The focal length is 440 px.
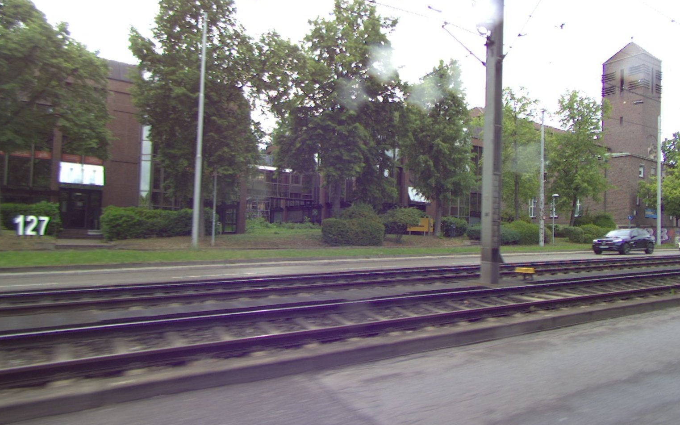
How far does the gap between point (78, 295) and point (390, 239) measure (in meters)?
22.8

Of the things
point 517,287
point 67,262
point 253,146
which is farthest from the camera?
point 253,146

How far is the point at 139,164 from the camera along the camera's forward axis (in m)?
28.1

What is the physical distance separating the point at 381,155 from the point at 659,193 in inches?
1364

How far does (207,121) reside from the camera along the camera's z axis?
2175 centimetres

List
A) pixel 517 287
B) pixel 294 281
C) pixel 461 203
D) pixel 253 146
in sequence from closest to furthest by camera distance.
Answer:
pixel 294 281, pixel 517 287, pixel 253 146, pixel 461 203

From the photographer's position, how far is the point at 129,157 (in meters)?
28.8

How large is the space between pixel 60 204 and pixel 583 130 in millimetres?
46708

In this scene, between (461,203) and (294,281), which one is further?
(461,203)

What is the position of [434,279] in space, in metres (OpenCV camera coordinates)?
(2.21, 1.52, 10.42)

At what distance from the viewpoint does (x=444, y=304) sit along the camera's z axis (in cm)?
836

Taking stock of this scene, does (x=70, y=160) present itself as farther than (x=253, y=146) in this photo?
Yes

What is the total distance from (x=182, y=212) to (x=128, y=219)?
9.73 feet

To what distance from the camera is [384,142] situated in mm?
27893

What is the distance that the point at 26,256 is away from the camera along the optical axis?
48.8 ft

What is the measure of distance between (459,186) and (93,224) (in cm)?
2480

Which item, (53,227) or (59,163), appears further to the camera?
(59,163)

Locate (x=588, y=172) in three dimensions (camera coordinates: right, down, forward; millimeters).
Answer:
(24337, -3770, 44247)

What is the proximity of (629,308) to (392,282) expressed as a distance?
14.9ft

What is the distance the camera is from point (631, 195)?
169 ft

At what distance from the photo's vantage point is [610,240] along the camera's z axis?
28.7 meters

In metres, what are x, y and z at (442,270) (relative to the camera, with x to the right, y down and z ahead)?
(3.11, 1.70, 13.53)

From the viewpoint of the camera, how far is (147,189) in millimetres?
27924
